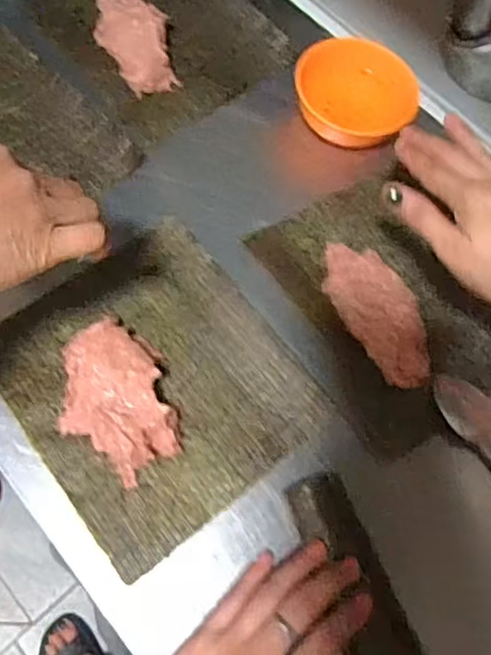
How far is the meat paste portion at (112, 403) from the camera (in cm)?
43.9
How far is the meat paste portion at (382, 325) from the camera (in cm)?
48.6
